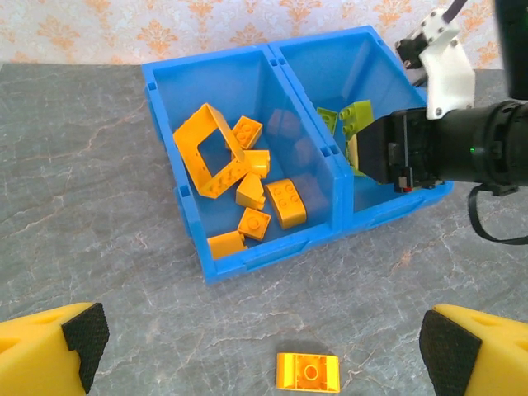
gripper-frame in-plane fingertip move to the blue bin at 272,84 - 0.009 m to the right, 0.026 m up
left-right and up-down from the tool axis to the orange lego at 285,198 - 0.025 m to the right, 0.101 m down
